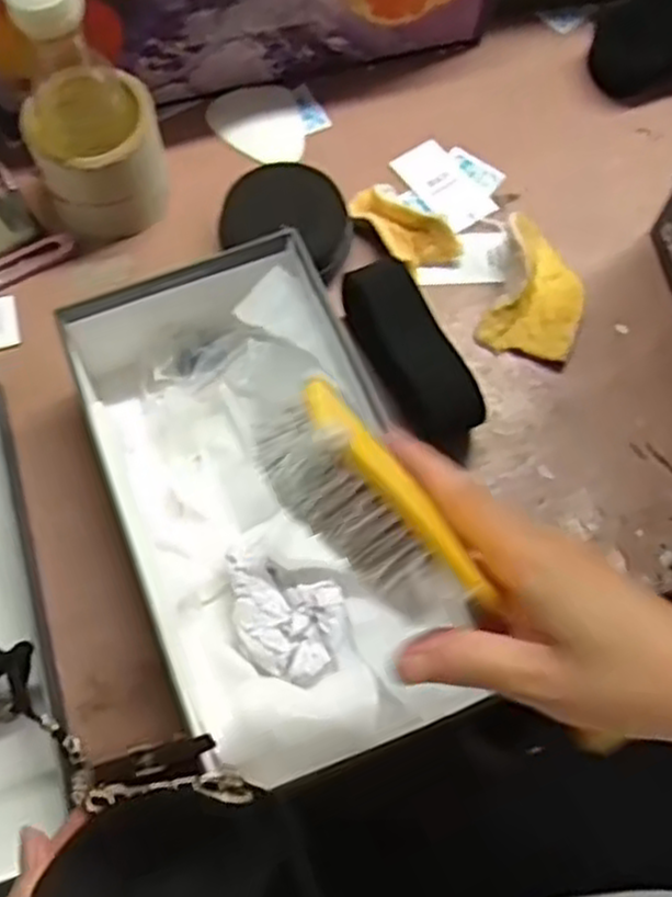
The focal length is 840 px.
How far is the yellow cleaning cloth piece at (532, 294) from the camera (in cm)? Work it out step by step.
Endpoints: (531, 220), (492, 352)
Real span ~ 9.5 cm
Apparent span = sqrt((531 - 492)**2 + (352 - 220)**2) = 138 px
Depth = focal length * real span / apparent span = 840 * 9.5 / 138 = 57.8 cm
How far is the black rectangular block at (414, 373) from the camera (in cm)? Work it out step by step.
Endpoints: (352, 270), (467, 461)
Real span ~ 14.4 cm
Apparent span = sqrt((467 - 352)**2 + (461 - 270)**2) = 223 px
Depth = focal length * real span / apparent span = 840 * 14.4 / 223 = 54.2 cm
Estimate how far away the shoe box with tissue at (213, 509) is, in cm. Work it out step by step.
Endpoints: (174, 271), (348, 759)
Real span ~ 30.4 cm
Apparent span = sqrt((348 - 174)**2 + (759 - 271)**2) = 518 px
Depth = focal length * real span / apparent span = 840 * 30.4 / 518 = 49.3 cm
